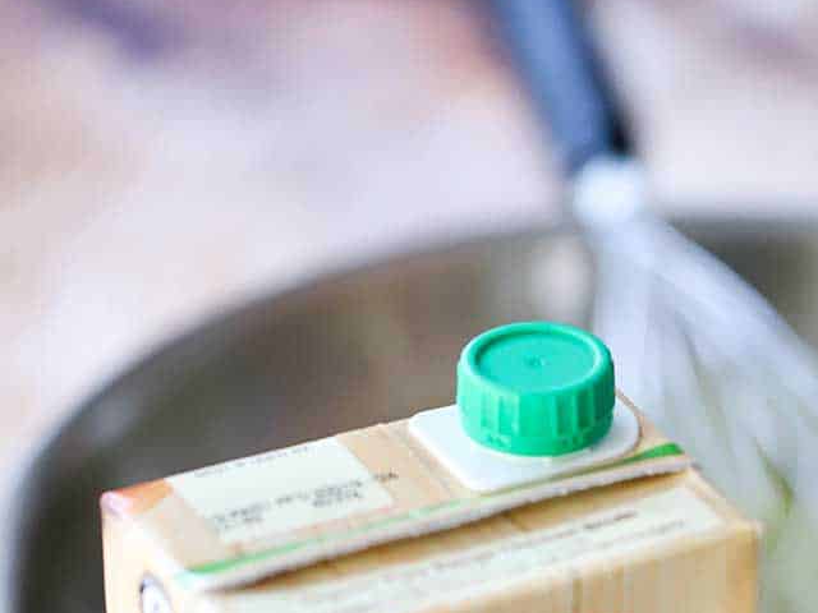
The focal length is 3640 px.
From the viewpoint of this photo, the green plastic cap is 58.2 centimetres away.
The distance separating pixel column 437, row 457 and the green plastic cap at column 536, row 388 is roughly 2.0 centimetres.
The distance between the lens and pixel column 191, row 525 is 57.2 centimetres.
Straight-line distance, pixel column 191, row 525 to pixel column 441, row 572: 4.1 centimetres.
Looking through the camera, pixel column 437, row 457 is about 58.9 centimetres away.
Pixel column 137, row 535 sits 57.1 centimetres from the camera.
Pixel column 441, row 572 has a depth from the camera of 56.7 centimetres.
